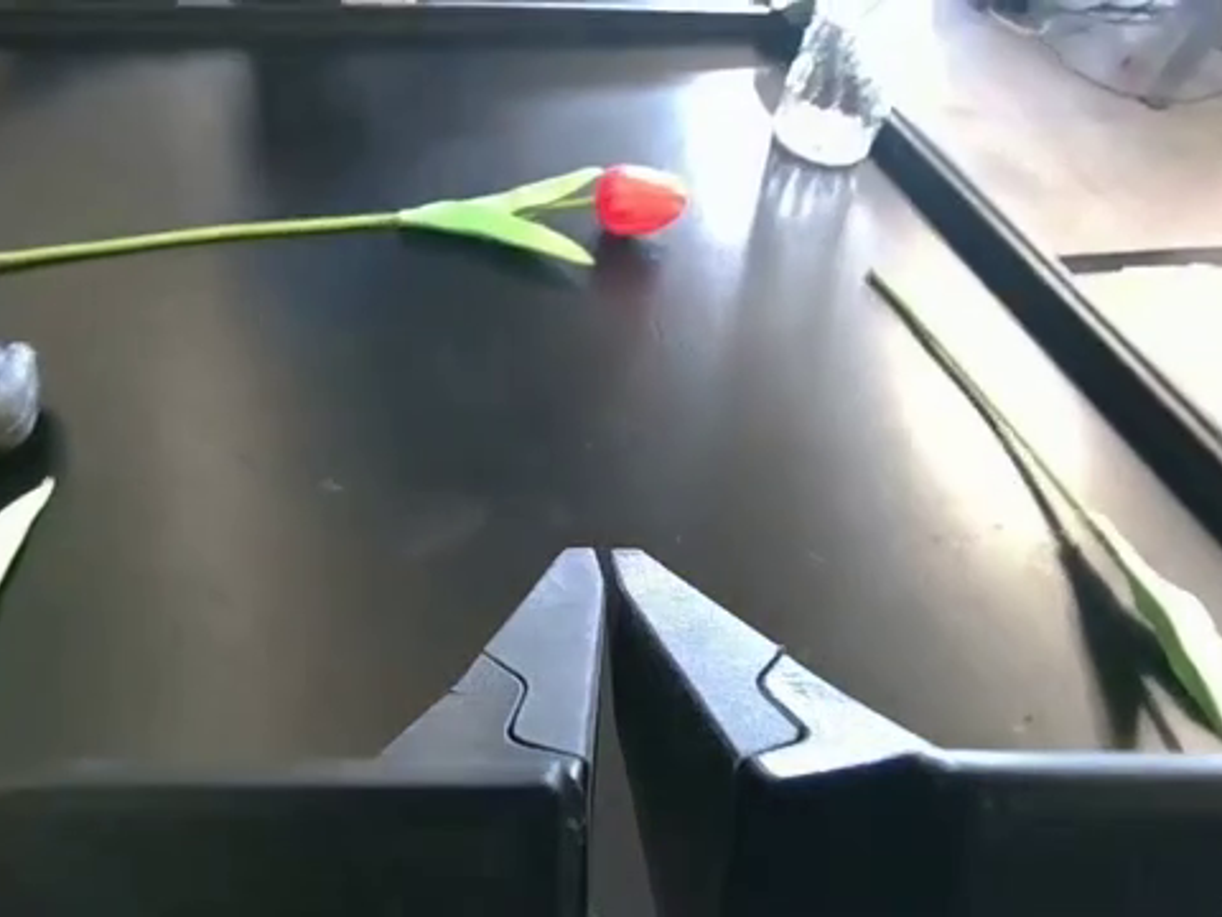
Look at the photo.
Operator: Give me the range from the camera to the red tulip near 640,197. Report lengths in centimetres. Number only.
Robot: 42.0
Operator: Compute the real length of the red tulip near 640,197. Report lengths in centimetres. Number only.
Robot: 5.0
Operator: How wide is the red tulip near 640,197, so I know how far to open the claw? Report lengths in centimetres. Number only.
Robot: 3.5
